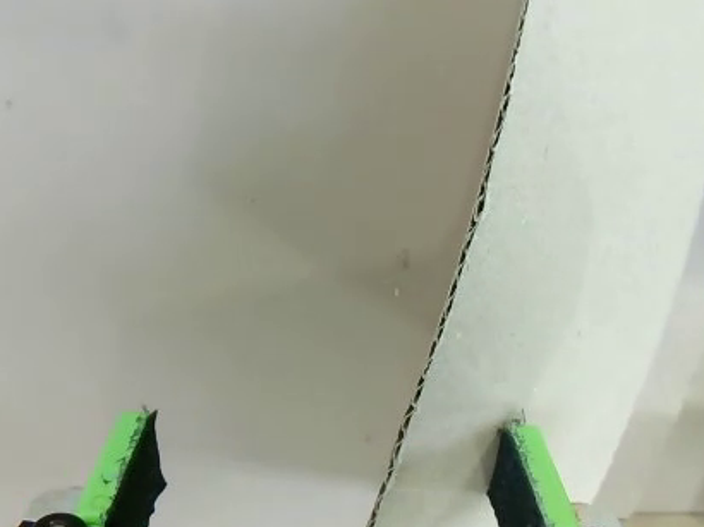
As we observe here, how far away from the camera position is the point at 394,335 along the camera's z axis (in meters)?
0.295

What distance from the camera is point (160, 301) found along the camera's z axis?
0.271 metres

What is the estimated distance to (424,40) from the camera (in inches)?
10.60

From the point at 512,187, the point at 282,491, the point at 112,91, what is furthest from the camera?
the point at 282,491

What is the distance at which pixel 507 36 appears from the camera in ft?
0.905

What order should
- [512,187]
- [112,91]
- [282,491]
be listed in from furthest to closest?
[282,491] → [112,91] → [512,187]

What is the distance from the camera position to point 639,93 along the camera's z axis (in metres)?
0.144

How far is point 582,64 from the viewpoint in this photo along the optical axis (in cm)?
13.1

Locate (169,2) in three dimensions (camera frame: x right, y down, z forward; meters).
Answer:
(-0.077, -0.114, 0.246)

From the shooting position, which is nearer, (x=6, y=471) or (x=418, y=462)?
(x=418, y=462)

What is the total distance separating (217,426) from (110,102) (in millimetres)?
159

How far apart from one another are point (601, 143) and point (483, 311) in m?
0.050

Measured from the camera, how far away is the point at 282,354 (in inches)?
11.28

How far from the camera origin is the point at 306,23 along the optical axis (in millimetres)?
258

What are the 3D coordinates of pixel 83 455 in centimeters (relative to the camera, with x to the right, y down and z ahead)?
(-13.2, 9.6, 27.8)

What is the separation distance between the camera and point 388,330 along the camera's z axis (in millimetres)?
294

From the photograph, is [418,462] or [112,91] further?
[112,91]

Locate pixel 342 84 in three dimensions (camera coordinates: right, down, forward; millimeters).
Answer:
(-3, -79, 267)

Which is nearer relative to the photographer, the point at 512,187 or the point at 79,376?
the point at 512,187

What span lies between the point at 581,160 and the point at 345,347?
6.90 inches

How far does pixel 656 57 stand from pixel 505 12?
5.71 inches

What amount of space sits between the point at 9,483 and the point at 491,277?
0.273 metres

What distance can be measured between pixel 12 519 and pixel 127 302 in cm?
14.4
